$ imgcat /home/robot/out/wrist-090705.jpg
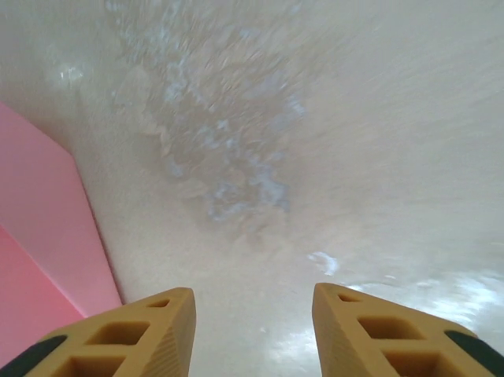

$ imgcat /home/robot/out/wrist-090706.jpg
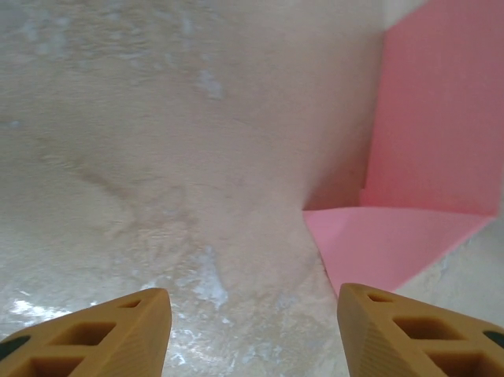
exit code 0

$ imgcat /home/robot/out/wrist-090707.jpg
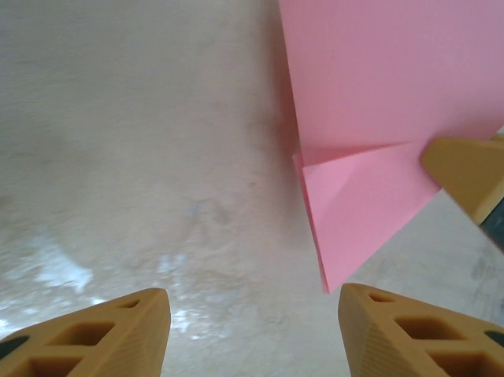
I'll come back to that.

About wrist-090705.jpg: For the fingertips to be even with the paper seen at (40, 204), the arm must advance 5 cm.
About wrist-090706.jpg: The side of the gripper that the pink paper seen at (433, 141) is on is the right.
